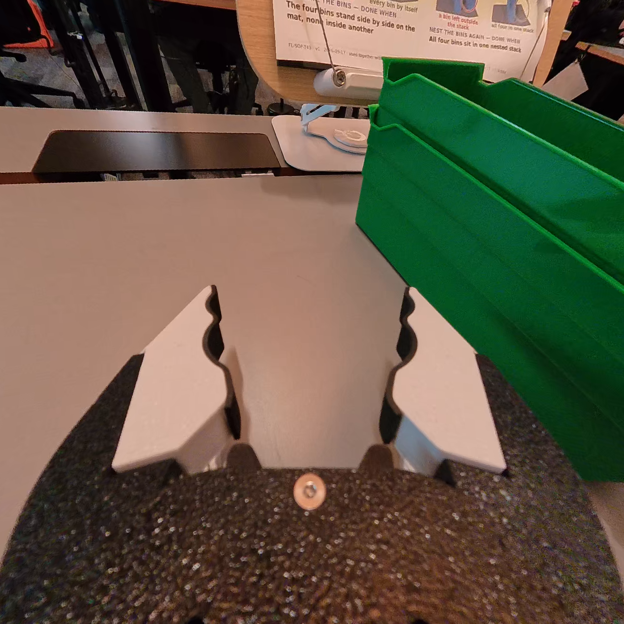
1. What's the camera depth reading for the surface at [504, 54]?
258 millimetres
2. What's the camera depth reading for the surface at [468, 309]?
183 millimetres
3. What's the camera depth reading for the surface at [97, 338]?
173 millimetres
